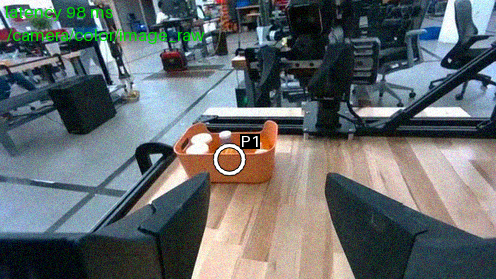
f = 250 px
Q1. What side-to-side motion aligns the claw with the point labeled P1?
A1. 4.9 cm left

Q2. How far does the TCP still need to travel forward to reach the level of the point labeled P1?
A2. 32.5 cm

